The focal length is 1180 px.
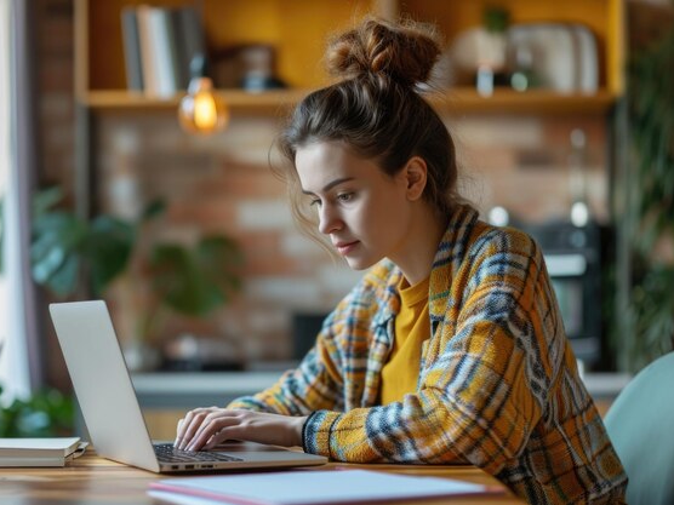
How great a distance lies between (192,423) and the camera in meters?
1.60

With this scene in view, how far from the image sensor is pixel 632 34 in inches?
166

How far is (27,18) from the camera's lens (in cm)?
395

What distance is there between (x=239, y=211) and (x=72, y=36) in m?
0.90

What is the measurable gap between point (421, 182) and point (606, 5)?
261 centimetres

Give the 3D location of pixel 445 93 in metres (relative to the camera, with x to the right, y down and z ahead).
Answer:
(0.18, -0.26, 1.95)

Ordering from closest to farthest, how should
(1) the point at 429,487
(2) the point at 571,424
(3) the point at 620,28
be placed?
(1) the point at 429,487 → (2) the point at 571,424 → (3) the point at 620,28

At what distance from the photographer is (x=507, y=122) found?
4.24 meters

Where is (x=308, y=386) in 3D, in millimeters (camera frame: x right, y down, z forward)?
(-49, 230, 2011)

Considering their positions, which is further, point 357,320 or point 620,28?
point 620,28

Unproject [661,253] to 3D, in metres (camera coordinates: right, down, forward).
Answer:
(1.14, 0.00, 4.15)

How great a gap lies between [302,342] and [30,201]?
1049mm

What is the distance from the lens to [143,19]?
402cm

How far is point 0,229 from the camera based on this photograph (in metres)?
3.85

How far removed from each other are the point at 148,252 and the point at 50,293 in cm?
38

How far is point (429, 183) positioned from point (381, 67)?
0.20 meters

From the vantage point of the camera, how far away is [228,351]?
13.6 ft

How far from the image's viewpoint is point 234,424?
1.61m

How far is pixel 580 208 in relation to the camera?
4129mm

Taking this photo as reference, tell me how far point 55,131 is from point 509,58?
1.66m

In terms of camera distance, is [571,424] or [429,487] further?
[571,424]

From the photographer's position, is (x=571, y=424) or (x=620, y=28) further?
(x=620, y=28)

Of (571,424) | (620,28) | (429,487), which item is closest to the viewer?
(429,487)
